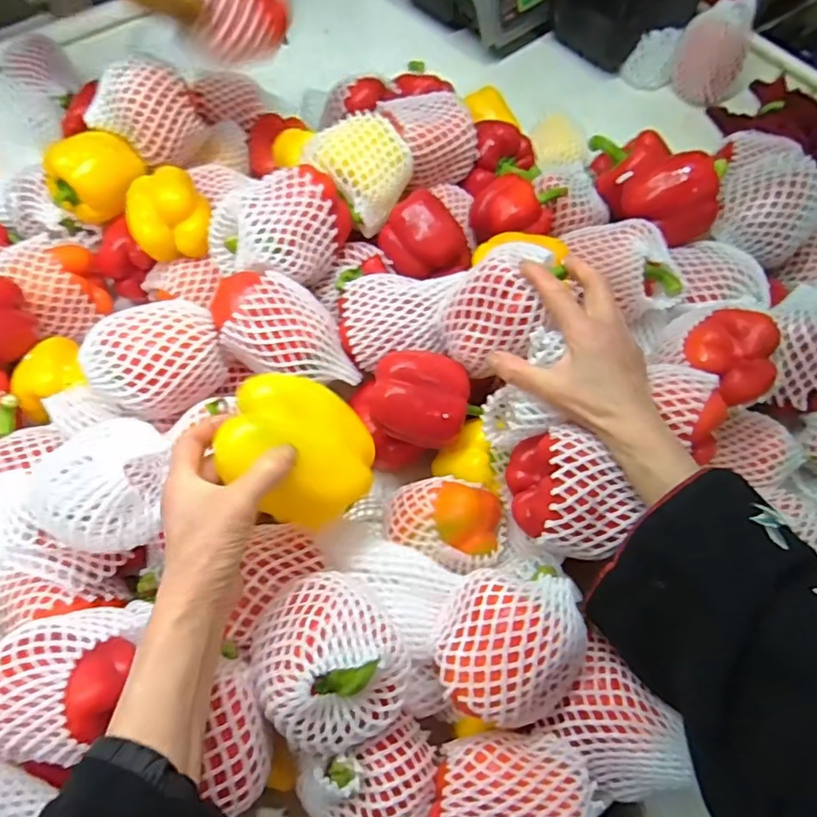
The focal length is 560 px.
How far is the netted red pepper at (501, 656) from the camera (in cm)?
39.3
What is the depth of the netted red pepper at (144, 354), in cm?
48.6
